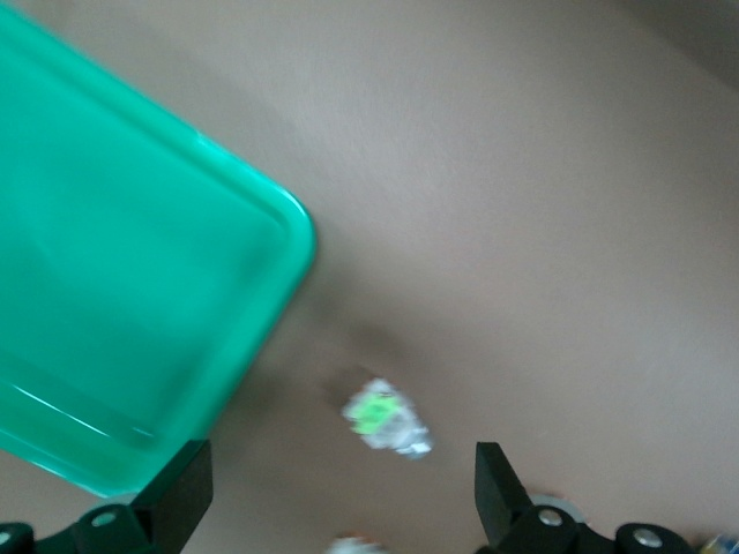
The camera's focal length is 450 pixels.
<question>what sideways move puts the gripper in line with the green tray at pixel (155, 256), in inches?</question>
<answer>Left by 6.0 inches</answer>
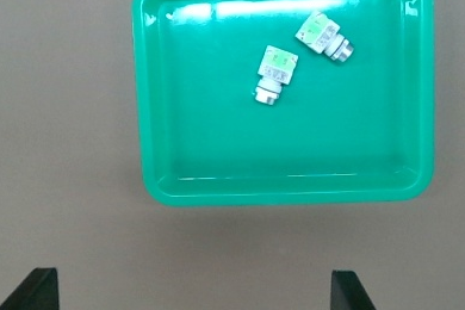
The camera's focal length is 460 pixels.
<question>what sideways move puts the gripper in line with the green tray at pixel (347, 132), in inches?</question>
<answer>Right by 6.1 inches</answer>
